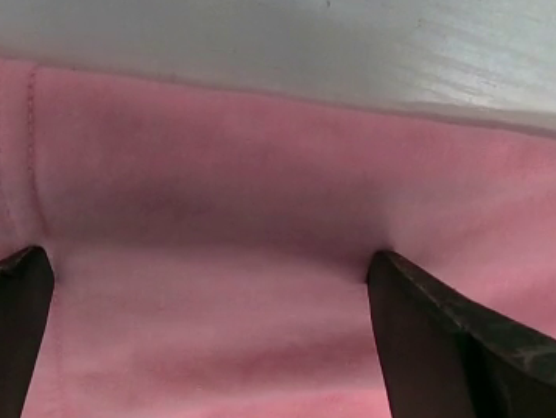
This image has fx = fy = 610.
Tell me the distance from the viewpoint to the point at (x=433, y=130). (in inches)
5.1 inches.

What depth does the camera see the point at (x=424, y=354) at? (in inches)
4.4 inches.

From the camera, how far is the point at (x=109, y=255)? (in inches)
5.7 inches.

